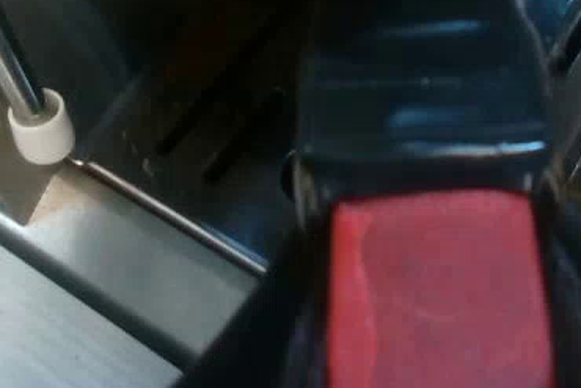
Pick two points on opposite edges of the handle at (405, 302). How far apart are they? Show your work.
Physical size ≈ 2.1 cm
Endpoints: (327, 302), (547, 302)
Apparent size = 547 - 327 = 220 px
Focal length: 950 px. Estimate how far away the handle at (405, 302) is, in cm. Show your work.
Distance from the camera = focal length × physical size / apparent size = 950 × 2.1 / 220 = 9.1 cm
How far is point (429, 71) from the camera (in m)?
0.098
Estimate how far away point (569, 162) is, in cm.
25.9
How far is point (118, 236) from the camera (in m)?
0.246
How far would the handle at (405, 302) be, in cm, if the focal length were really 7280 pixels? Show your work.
Distance from the camera = focal length × physical size / apparent size = 7280 × 2.1 / 220 = 69.5 cm
